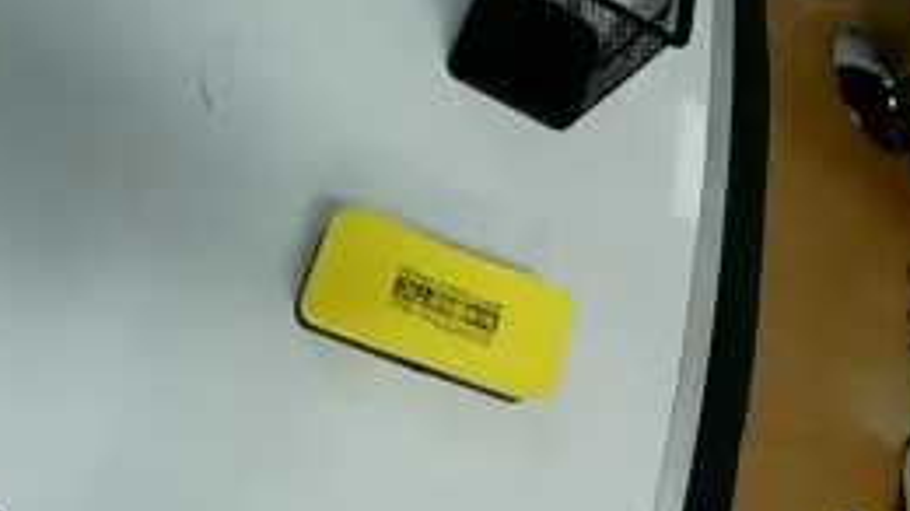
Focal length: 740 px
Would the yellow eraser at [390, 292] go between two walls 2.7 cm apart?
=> No
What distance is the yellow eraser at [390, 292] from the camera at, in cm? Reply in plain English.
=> I'd say 29.3 cm.
